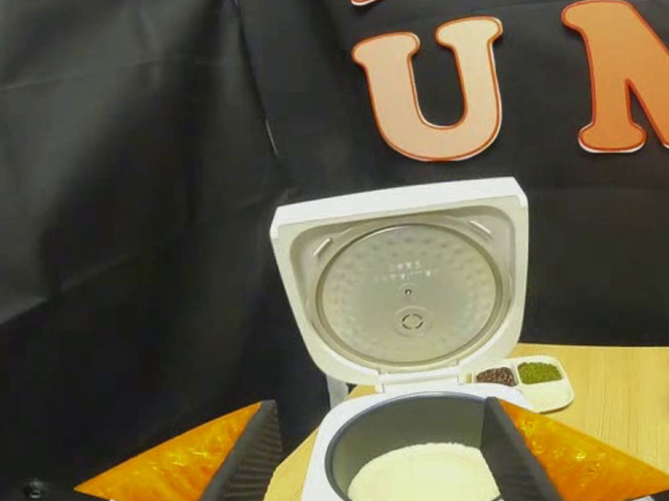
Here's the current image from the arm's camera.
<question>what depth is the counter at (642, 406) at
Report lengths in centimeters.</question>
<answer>47.1 centimetres</answer>
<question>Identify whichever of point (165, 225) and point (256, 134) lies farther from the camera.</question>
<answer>Point (256, 134)</answer>
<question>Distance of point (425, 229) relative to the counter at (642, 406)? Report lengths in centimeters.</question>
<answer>48.0 centimetres</answer>
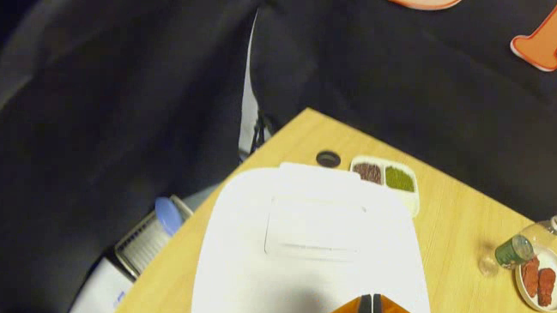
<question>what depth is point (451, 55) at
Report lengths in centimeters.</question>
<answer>48.0 centimetres</answer>
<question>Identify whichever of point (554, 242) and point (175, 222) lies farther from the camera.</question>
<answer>Point (175, 222)</answer>
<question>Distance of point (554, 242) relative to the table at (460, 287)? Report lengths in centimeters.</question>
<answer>40.7 centimetres</answer>
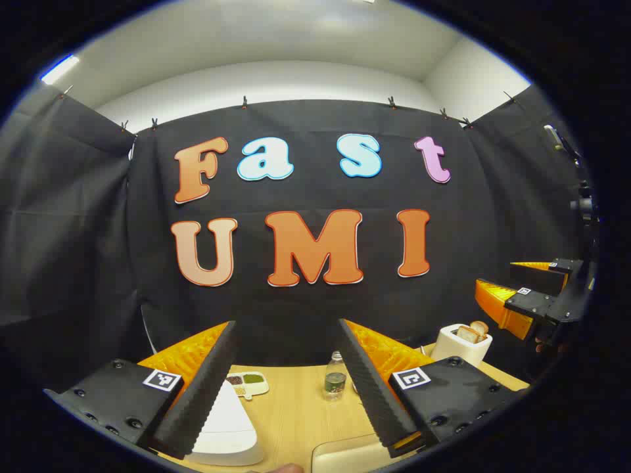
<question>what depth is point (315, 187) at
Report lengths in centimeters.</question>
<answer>75.3 centimetres</answer>
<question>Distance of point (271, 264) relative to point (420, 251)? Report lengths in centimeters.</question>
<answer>53.8 centimetres</answer>
